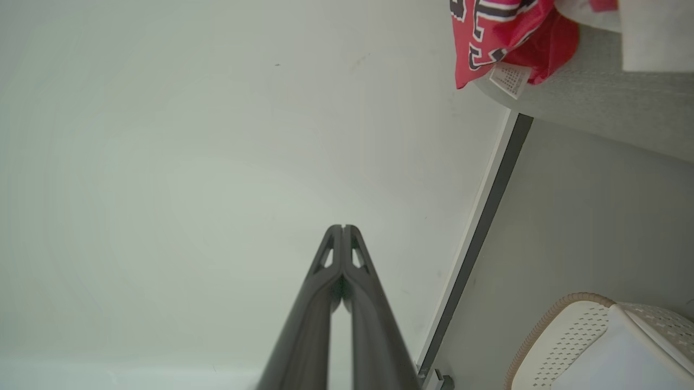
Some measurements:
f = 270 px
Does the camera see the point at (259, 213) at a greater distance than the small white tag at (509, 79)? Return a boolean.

True

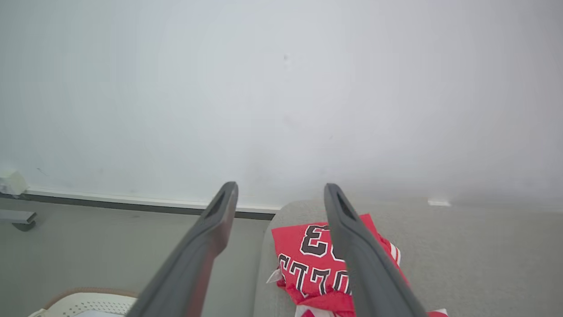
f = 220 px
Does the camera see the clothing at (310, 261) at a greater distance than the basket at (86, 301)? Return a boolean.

False

